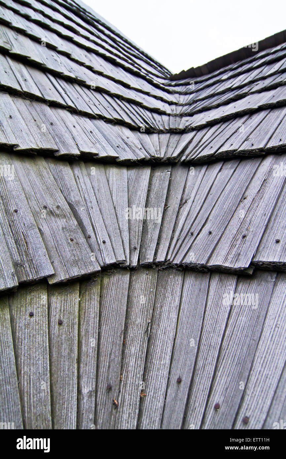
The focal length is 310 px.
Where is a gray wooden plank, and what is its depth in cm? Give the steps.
Pixel: (160, 348)
Opposite edges: (149, 428), (172, 269)
Size in the image = sqrt((172 - 149)^2 + (428 - 269)^2) = 161 px
True size: about 32.0 cm
Distance = focal length * true size / size in the image = 310 * 32.0 / 161 = 61.6 cm
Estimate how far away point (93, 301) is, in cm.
65.0
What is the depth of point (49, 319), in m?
0.591
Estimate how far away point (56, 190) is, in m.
0.741
